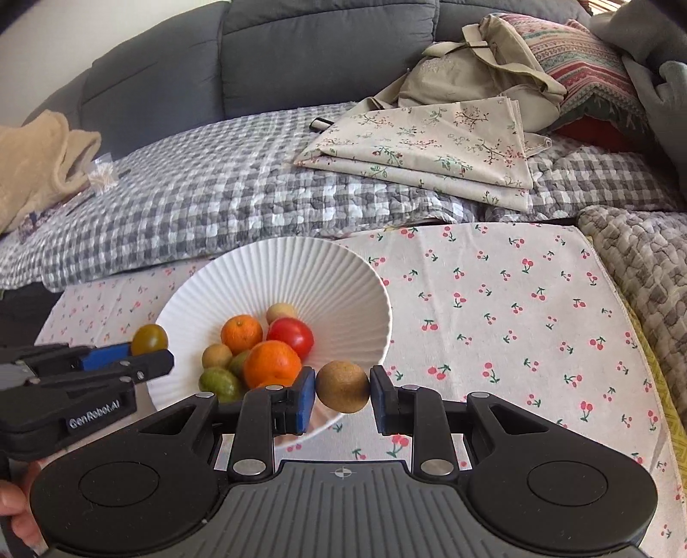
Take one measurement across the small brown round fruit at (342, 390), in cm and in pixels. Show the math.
True size ≈ 2.2 cm
Endpoints: (341, 412), (344, 361)
Size in the image = √((344 − 341)² + (412 − 361)²) = 51 px
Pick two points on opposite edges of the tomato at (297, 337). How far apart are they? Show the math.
True size ≈ 3.7 cm
Endpoints: (272, 323), (312, 346)
Size in the image = √((312 − 272)² + (346 − 323)²) = 46 px
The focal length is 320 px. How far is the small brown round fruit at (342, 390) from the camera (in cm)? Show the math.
Distance = focal length × true size / size in the image = 320 × 2.2 / 51 = 13.8 cm
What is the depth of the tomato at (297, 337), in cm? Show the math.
Distance = focal length × true size / size in the image = 320 × 3.7 / 46 = 25.7 cm
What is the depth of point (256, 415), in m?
0.078
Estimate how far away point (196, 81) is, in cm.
67.6
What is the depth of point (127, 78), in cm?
65.5
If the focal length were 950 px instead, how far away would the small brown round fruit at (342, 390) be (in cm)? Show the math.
Distance = focal length × true size / size in the image = 950 × 2.2 / 51 = 41.0 cm
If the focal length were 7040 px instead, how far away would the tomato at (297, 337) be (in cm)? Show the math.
Distance = focal length × true size / size in the image = 7040 × 3.7 / 46 = 566.3 cm
